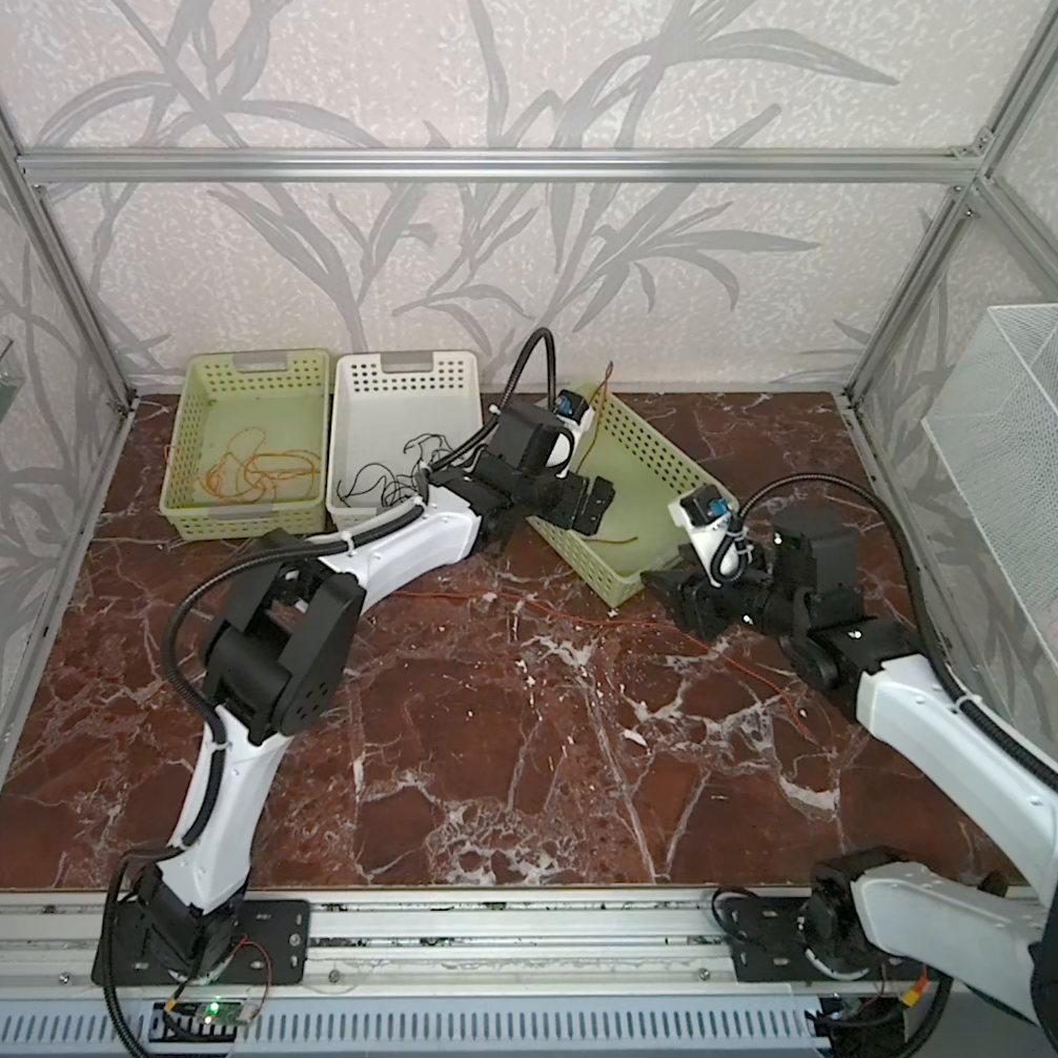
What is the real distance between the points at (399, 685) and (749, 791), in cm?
40.9
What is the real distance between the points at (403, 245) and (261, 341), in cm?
29.2
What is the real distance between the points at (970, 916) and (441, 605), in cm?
60.6
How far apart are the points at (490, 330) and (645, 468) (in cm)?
31.7
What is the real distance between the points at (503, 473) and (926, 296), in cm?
74.5
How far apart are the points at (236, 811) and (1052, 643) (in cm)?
76.2
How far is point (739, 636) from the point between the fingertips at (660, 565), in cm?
20.3
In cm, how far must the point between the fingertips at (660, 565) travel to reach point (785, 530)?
20.4
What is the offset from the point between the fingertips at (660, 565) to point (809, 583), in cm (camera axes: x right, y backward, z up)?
7.4, 19.7, 1.2
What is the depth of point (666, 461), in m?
1.080
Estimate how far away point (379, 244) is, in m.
1.079
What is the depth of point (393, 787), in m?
0.852
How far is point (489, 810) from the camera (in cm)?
83.4
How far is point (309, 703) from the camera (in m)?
0.564
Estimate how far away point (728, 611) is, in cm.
74.5
